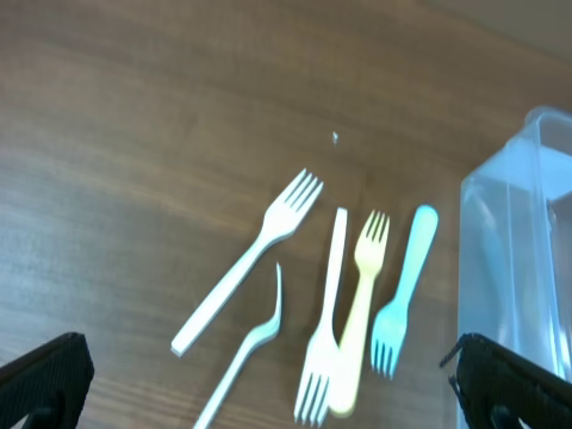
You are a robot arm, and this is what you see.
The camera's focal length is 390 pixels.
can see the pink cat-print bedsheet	no
nearer item, the point at (271, 80) vs the forks @ (362, 297)	forks @ (362, 297)
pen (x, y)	not found
